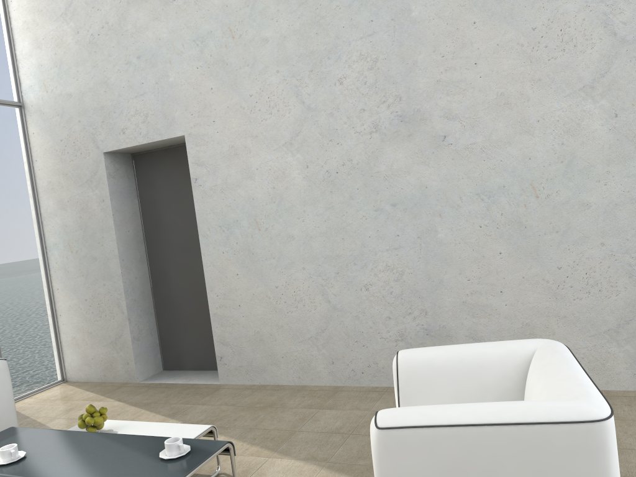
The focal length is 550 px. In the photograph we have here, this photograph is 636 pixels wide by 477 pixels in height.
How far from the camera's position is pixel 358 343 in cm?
410

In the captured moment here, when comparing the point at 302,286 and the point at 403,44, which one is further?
the point at 302,286

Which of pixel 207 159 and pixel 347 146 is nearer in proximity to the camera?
pixel 347 146

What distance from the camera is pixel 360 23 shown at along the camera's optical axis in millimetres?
3845

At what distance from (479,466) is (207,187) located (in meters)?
3.39

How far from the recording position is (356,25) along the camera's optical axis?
152 inches

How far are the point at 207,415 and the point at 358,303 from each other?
52.8 inches

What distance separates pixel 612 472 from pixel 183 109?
155 inches

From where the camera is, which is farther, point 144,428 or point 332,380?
point 332,380

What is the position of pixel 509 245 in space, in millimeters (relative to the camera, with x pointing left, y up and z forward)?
(-1251, -43, 3595)

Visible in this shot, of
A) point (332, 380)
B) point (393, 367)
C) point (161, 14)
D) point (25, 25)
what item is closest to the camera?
point (393, 367)

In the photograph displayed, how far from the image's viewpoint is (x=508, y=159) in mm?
3545

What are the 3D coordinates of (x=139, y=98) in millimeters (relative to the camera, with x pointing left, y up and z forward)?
(1519, 1191, 4684)

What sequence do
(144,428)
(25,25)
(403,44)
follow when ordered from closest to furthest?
(144,428)
(403,44)
(25,25)

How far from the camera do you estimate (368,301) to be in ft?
13.2

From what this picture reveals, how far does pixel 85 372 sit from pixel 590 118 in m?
4.78

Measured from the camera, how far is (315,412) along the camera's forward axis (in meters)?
3.72

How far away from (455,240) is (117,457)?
7.99ft

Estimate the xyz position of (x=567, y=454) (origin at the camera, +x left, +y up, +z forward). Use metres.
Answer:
(-0.70, -0.60, 1.54)

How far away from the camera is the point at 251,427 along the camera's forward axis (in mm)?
3593

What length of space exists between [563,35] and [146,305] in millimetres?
4086

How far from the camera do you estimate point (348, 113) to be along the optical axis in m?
3.95

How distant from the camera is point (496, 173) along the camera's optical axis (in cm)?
358
